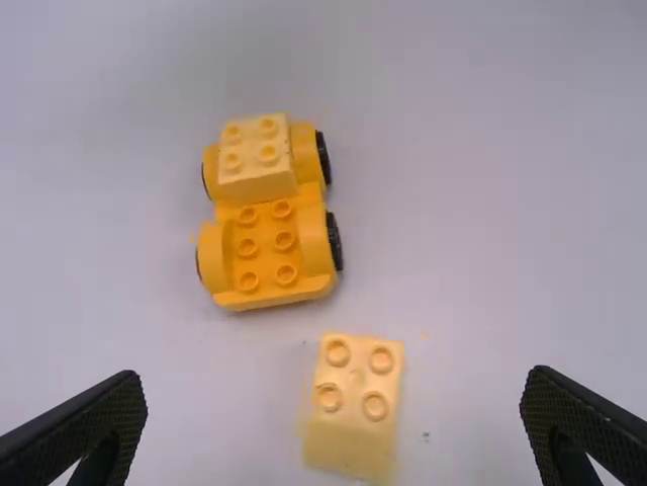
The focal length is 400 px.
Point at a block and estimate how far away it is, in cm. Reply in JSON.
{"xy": [349, 440], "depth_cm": 13.6}
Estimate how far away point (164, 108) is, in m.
0.254
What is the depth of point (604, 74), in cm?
21.2
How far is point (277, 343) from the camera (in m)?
0.173
